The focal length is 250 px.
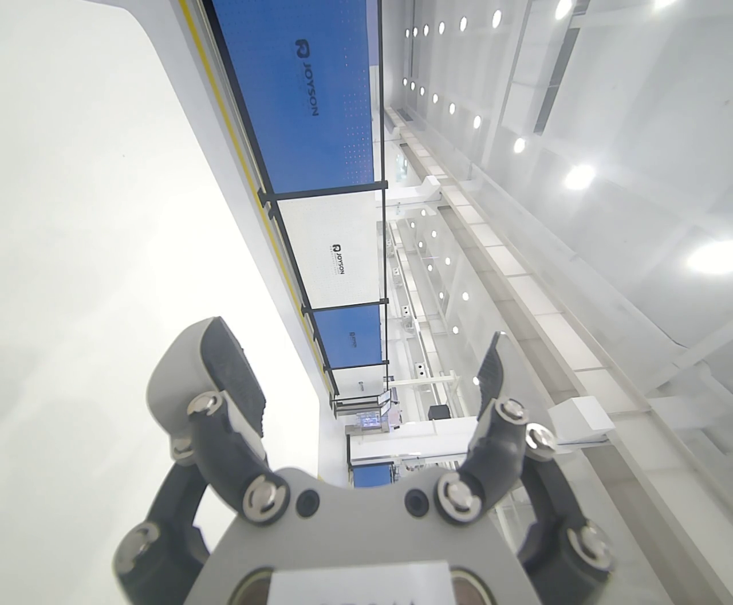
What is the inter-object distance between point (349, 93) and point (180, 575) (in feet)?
5.737

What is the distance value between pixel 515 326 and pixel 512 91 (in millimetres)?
3994

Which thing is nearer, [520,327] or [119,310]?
[119,310]

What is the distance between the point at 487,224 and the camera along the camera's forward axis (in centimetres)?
484.6

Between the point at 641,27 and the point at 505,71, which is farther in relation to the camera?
the point at 505,71

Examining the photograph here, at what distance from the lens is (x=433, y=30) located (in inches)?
235.50

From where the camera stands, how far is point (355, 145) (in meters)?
1.513

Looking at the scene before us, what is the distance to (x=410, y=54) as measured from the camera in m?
6.555

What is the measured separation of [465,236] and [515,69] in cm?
272.2

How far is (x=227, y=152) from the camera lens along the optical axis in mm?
1549

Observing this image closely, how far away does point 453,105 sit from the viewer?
223.50 inches

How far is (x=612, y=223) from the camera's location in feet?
10.585

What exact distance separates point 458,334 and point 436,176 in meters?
3.564

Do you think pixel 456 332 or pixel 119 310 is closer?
pixel 119 310

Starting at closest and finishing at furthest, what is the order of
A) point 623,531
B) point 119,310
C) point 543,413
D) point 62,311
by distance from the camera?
point 543,413 → point 62,311 → point 119,310 → point 623,531

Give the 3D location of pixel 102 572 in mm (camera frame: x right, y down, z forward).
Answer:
(-176, 180, 174)

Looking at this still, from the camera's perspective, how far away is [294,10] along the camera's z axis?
1133 millimetres

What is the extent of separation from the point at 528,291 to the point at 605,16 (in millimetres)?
3417

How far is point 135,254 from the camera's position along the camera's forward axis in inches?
8.01

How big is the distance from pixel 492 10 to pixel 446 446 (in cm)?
720.4

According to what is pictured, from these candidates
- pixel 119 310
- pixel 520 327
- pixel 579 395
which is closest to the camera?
pixel 119 310

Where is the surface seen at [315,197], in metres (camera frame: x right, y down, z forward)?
(-0.297, -0.748, 1.717)

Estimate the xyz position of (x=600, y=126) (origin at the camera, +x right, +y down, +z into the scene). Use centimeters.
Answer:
(305.6, -231.5, 323.2)
